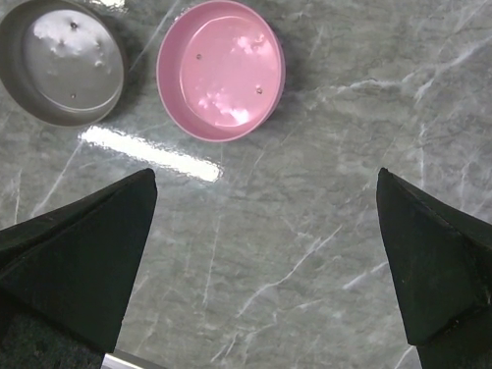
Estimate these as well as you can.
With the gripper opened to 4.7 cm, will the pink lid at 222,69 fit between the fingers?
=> No.
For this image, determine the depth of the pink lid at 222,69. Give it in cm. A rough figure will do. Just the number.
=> 33
